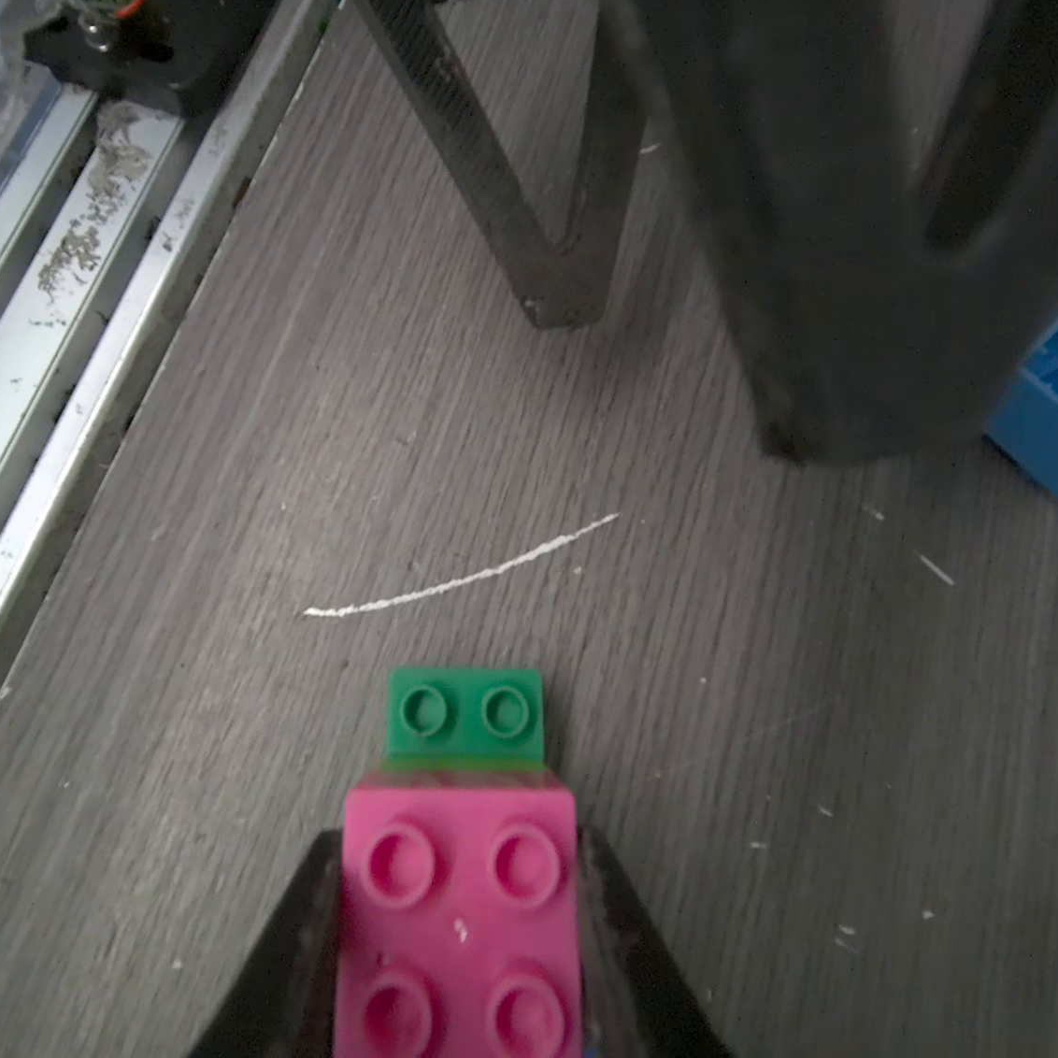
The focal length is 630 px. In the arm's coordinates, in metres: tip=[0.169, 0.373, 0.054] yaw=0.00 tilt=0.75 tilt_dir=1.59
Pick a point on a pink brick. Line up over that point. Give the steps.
Pink brick: at (458, 906)
Where the gripper would land: (474, 860)
Error right in the picture ≈ -0.002 m
Error up in the picture ≈ -0.003 m
Picture right, in the arm's axes = (cos(yaw), sin(yaw)) = (cos(0.00), sin(0.00)) = (1.000, 0.000)
Picture up, in the arm's axes = (-sin(yaw), cos(yaw)) = (0.000, 1.000)
Move = error right * picture right + error up * picture up = -0.002 * (1.000, 0.000) + (-0.003) * (0.000, 1.000) = (-0.002, -0.003) m
Goal = tip + move = (0.169, 0.373) + (-0.002, -0.003) = (0.167, 0.370) m
Distance to move = sqrt((-0.002)^2 + (-0.003)^2) = 0.004 m
Lined up before the move (within 0.02 m)? 0.004 < 0.02, so yes
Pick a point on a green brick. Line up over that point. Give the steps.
Green brick: at (467, 714)
Where the gripper would land: (474, 860)
Error right in the picture ≈ -0.002 m
Error up in the picture ≈ 0.019 m
Picture right, in the arm's axes = (cos(yaw), sin(yaw)) = (cos(0.00), sin(0.00)) = (1.000, 0.000)
Picture up, in the arm's axes = (-sin(yaw), cos(yaw)) = (0.000, 1.000)
Move = error right * picture right + error up * picture up = -0.002 * (1.000, 0.000) + 0.019 * (0.000, 1.000) = (-0.002, 0.019) m
Goal = tip + move = (0.169, 0.373) + (-0.002, 0.019) = (0.167, 0.392) m
Distance to move = sqrt((-0.002)^2 + 0.019^2) = 0.019 m
Lined up before the move (within 0.02 m)? 0.019 < 0.02, so yes
